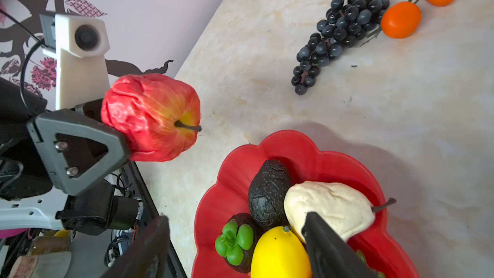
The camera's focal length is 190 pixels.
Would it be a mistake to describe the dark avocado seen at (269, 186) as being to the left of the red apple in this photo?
Yes.
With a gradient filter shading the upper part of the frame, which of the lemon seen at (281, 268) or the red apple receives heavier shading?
The red apple.
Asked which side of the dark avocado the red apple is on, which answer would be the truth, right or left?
Left.
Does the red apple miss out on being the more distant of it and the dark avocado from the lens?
Yes.
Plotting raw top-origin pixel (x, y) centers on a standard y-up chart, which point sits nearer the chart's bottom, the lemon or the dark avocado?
The dark avocado.
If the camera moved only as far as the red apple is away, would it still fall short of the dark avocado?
Yes.
